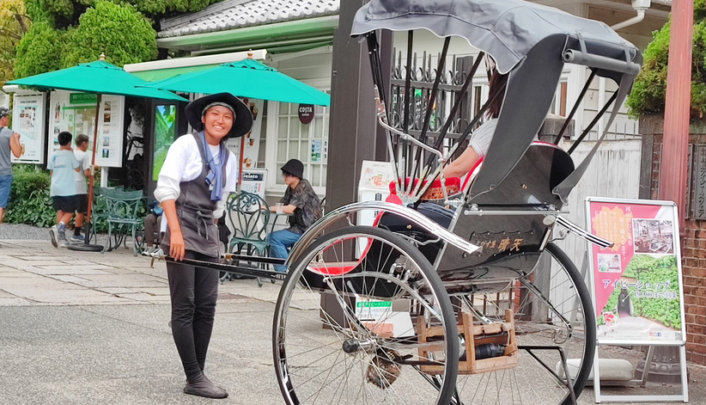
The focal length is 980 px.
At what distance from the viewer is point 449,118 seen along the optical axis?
4691 mm

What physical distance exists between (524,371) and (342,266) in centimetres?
229

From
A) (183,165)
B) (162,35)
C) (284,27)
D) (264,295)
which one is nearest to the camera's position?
(183,165)

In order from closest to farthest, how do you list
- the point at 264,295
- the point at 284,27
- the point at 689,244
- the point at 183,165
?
the point at 183,165, the point at 689,244, the point at 264,295, the point at 284,27

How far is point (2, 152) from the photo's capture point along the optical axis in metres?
13.1

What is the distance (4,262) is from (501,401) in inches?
285

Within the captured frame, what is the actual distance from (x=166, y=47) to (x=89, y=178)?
9.55ft

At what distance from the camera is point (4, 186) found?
43.2 ft

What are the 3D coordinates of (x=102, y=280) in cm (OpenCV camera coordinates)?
(-260, 81, 1017)

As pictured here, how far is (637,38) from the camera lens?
11486 mm

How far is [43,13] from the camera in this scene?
52.9ft

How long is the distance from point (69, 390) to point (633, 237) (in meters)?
3.58

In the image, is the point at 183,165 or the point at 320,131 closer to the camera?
the point at 183,165

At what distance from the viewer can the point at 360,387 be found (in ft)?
19.3

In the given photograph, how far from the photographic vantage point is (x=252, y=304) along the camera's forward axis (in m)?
9.14

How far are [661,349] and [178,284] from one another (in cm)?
322

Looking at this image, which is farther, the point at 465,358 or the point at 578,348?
the point at 578,348

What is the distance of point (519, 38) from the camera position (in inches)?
163

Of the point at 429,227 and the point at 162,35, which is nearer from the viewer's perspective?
the point at 429,227

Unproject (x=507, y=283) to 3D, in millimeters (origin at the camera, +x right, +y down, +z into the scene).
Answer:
(803, 421, 5066)

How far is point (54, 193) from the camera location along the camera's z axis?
13328 mm

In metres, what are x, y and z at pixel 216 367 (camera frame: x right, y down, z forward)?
(-0.89, 1.08, 6.40)

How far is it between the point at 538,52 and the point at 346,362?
2.74 metres
